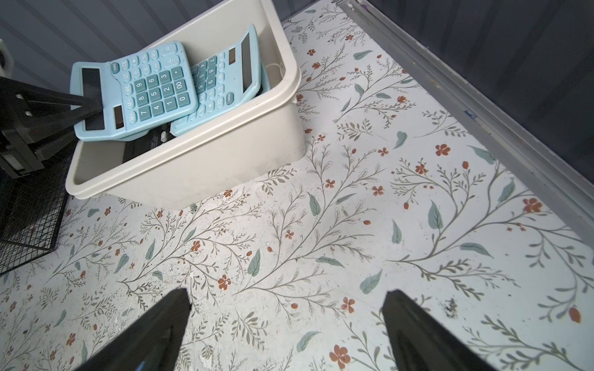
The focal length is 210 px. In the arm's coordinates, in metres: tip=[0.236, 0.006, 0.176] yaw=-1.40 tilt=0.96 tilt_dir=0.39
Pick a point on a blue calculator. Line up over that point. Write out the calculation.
Blue calculator: at (141, 85)
Spot straight below the gripper: (333, 295)
Offset right in the picture ≈ -0.211 m
Offset up in the picture ≈ 0.228 m
Picture right, in the arm's axes = (cos(yaw), sin(yaw)) = (cos(-1.40), sin(-1.40)) = (0.170, -0.985)
Picture up, in the arm's axes = (-sin(yaw), cos(yaw)) = (0.985, 0.170)
Move = offset right · picture right + offset up · picture up = -0.211 · (0.170, -0.985) + 0.228 · (0.985, 0.170) = (0.189, 0.247) m
New position = tip + move = (0.236, 0.006) + (0.189, 0.247) = (0.425, 0.253) m
Length of the move = √(0.189² + 0.247²) = 0.311 m
Lined up to begin with (within 0.02 m)? 0.311 ≥ 0.02, so no
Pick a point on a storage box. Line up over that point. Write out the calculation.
Storage box: at (252, 139)
Spot straight below the gripper: (333, 295)
Offset right in the picture ≈ -0.068 m
Offset up in the picture ≈ 0.150 m
Picture right, in the arm's axes = (cos(yaw), sin(yaw)) = (cos(-1.40), sin(-1.40)) = (0.170, -0.985)
Picture up, in the arm's axes = (-sin(yaw), cos(yaw)) = (0.985, 0.170)
Move = offset right · picture right + offset up · picture up = -0.068 · (0.170, -0.985) + 0.150 · (0.985, 0.170) = (0.136, 0.092) m
New position = tip + move = (0.236, 0.006) + (0.136, 0.092) = (0.372, 0.098) m
Length of the move = √(0.136² + 0.092²) = 0.164 m
Lined up to begin with (within 0.02 m)? 0.164 ≥ 0.02, so no
